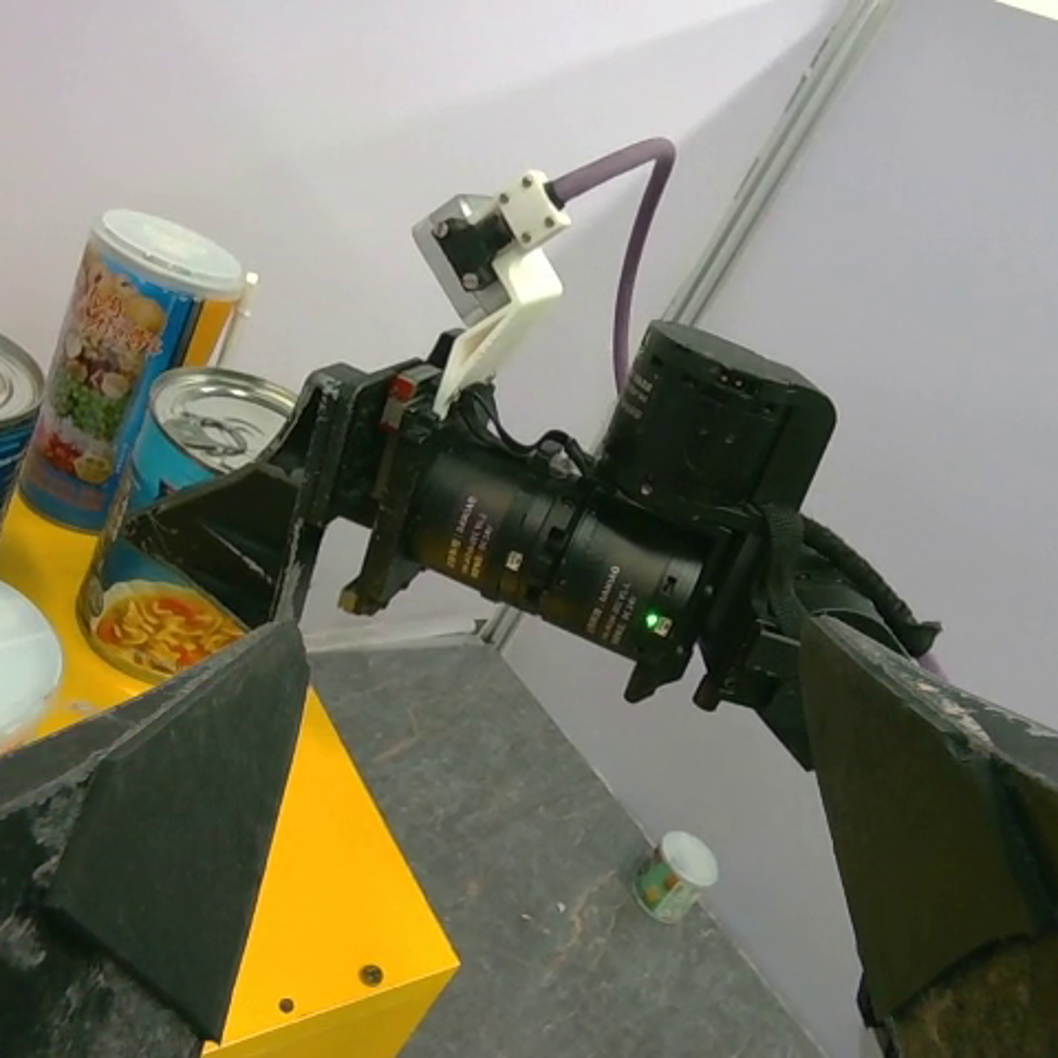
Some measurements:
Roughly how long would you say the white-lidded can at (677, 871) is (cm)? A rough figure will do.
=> ~9 cm
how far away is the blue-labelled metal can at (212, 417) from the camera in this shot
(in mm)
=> ~335 mm
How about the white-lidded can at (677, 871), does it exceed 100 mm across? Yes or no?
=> No
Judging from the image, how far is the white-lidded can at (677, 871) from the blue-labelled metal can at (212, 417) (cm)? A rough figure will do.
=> ~71 cm
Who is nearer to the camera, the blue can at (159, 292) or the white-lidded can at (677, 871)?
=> The blue can
